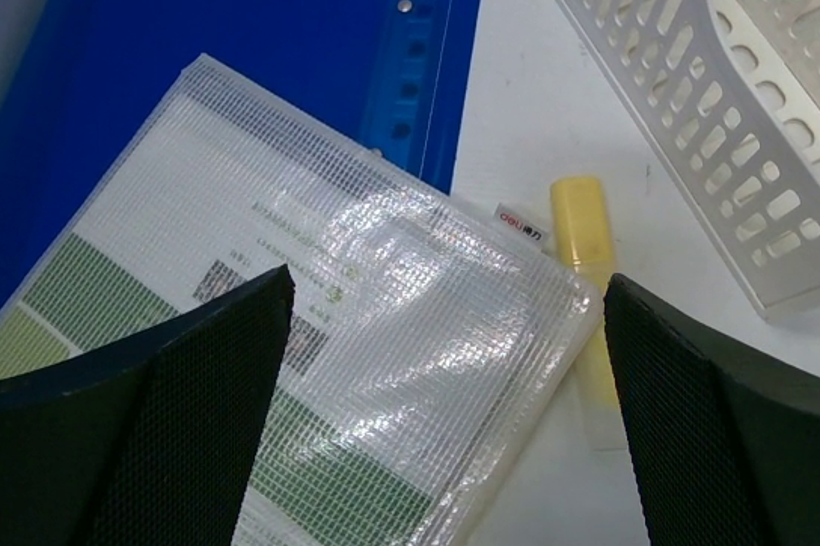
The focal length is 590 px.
**Question:** Which direction, left or right, would the blue folder seen at (276, 14) need to go to end up on the other side of the yellow highlighter seen at (579, 239) as seen by the camera?
**Answer:** Right

**Question:** Would packing the blue folder seen at (276, 14) away shrink the tally of items right of the gripper in the camera's view?
**Answer:** No

